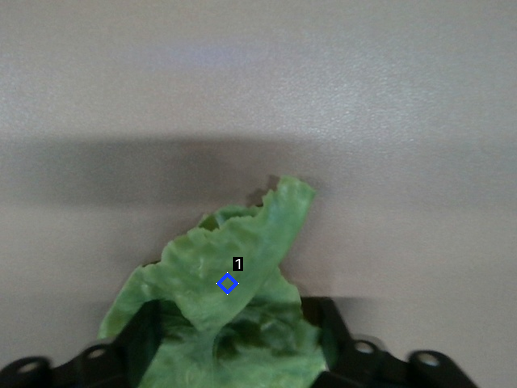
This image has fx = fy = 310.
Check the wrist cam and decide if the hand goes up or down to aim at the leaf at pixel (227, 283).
Judging by the wrist camera, the tool tip reaches alignment with the leaf at pixel (227, 283) by moving up.
